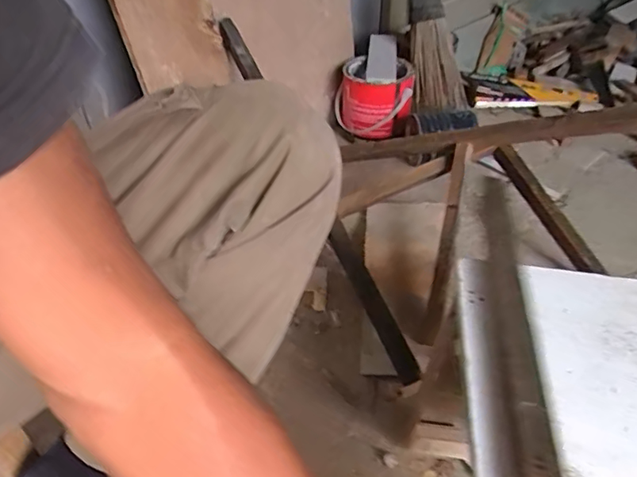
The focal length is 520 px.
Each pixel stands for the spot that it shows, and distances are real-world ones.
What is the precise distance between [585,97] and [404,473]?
110.3 cm

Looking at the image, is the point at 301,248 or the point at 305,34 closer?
the point at 301,248

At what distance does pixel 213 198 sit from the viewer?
334mm

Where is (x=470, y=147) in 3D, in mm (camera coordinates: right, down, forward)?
(238, -143, 820)

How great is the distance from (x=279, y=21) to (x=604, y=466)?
1.01 meters

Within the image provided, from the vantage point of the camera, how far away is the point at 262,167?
33.5 cm

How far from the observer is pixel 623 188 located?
1083 mm

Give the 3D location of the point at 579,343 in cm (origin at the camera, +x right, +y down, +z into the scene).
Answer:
(23.4, 9.4, 46.8)

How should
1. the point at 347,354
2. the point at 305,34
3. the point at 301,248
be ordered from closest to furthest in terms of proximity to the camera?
1. the point at 301,248
2. the point at 347,354
3. the point at 305,34

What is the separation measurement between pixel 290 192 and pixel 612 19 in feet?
5.99

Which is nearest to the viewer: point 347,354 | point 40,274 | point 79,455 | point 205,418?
point 40,274

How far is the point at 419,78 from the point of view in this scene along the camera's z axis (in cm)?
117.1

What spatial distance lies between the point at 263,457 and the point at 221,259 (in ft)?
0.53

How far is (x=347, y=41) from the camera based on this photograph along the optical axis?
3.836 feet

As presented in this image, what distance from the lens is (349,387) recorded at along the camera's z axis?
746mm

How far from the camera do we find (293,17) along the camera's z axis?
1116 mm

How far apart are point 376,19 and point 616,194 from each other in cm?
73.3

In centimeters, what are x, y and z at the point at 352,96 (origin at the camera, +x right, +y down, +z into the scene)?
(7.3, -30.5, 111.0)

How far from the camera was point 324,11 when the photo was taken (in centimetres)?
112.3

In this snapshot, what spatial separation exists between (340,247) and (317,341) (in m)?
0.15

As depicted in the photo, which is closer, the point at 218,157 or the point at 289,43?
the point at 218,157

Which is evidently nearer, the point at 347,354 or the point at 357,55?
the point at 347,354

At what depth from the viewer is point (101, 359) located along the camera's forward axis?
0.21m
